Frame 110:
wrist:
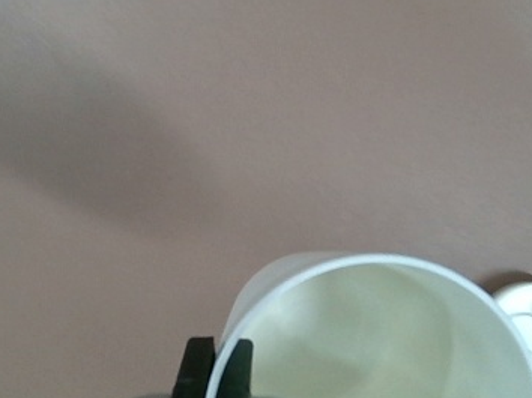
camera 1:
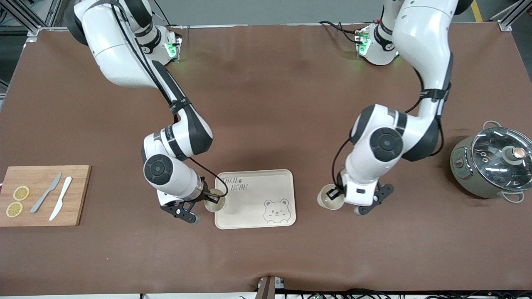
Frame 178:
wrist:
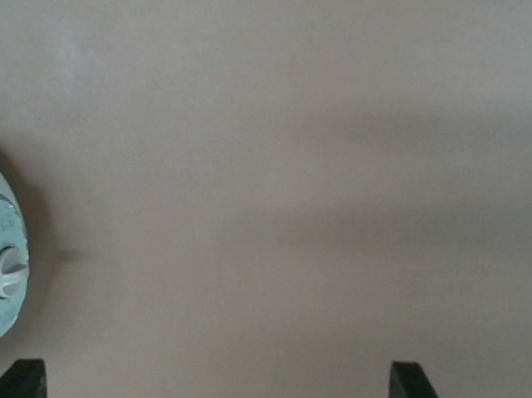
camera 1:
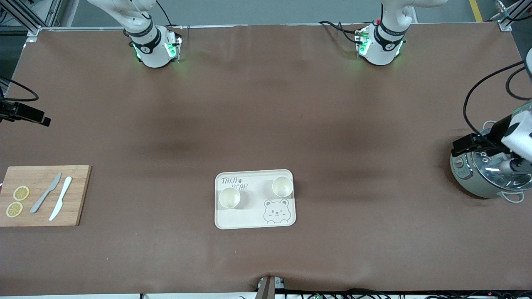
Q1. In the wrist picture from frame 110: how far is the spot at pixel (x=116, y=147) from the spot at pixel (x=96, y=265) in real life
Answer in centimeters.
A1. It's about 6.9 cm.

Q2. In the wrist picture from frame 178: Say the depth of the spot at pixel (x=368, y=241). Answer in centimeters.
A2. 54.1 cm or so.

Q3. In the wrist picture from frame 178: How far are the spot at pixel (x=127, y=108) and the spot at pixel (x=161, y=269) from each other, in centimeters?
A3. Approximately 15.1 cm.

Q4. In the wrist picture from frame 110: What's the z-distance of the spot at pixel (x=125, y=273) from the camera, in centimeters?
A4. Around 34.2 cm.

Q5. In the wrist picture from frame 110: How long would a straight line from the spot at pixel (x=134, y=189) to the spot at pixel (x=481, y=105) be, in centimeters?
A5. 21.1 cm

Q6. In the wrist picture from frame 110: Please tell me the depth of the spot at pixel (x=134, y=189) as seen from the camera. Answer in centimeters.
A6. Estimated at 33.5 cm.

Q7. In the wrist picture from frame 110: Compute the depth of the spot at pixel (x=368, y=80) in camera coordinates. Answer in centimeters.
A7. The spot at pixel (x=368, y=80) sits about 33.8 cm away.

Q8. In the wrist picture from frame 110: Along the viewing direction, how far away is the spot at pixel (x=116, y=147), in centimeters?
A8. I'd estimate 33.0 cm.

